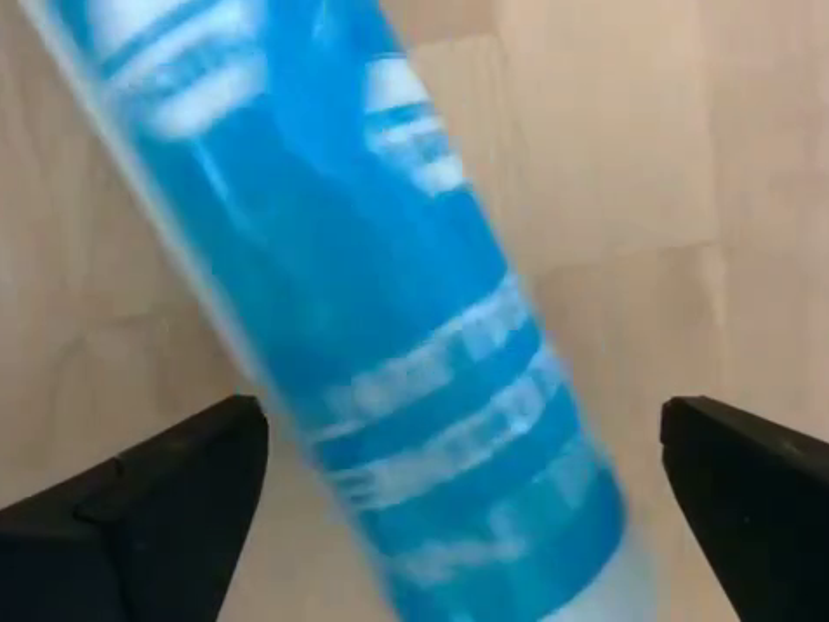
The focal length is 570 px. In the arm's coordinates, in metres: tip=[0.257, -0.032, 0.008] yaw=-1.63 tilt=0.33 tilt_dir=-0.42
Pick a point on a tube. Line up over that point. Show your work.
Tube: at (407, 346)
Where the gripper would land: (464, 408)
Offset right in the picture ≈ -0.014 m
Offset up in the picture ≈ 0.015 m
Picture right, in the arm's axes = (cos(yaw), sin(yaw)) = (cos(-1.63), sin(-1.63)) = (-0.059, -0.998)
Picture up, in the arm's axes = (-sin(yaw), cos(yaw)) = (0.998, -0.059)
Move = offset right × picture right + offset up × picture up = -0.014 × (-0.059, -0.998) + 0.015 × (0.998, -0.059) = (0.016, 0.013) m
Target = tip + move = (0.257, -0.032) + (0.016, 0.013) = (0.273, -0.019) m
Length of the move = √(0.016² + 0.013²) = 0.021 m
Lined up already (within 0.02 m)? 0.021 ≥ 0.02, so no
